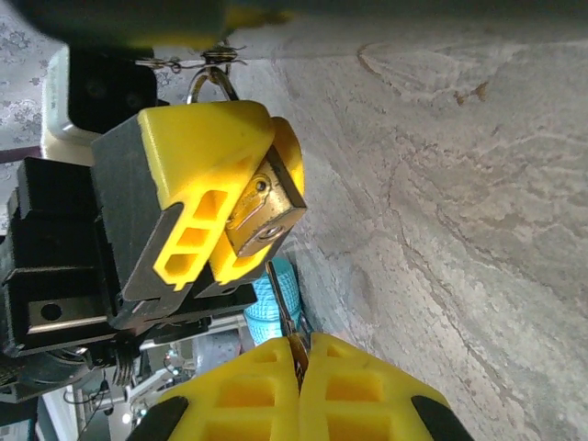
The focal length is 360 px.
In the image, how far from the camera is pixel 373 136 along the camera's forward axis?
0.484 feet

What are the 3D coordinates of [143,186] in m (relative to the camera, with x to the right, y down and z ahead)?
(-0.041, -0.009, 0.096)

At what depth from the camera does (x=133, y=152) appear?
0.100m

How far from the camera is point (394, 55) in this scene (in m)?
0.126

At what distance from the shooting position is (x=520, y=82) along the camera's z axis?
8.2 centimetres

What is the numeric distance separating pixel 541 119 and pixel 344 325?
155 millimetres

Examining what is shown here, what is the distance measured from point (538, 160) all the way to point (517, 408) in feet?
0.220

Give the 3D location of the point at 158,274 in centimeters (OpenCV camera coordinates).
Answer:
(-3.9, 1.5, 10.2)

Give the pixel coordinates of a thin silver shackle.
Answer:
(194,85)

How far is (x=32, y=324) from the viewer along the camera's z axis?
0.349 feet

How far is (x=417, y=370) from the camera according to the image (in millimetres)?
141

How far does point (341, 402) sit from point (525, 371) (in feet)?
0.199

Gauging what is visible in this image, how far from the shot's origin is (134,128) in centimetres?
9.9

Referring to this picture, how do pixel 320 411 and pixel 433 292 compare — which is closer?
pixel 320 411

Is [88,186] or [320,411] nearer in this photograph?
[320,411]

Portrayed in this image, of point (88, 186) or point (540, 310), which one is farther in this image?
point (88, 186)

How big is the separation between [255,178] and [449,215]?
61 mm

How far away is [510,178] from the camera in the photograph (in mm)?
89
